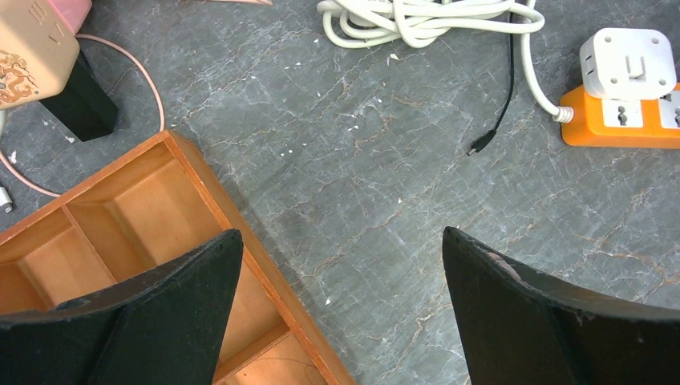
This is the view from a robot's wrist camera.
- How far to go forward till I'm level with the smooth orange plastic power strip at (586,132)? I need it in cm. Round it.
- 14 centimeters
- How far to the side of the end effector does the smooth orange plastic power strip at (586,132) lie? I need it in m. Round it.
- 0.20 meters right
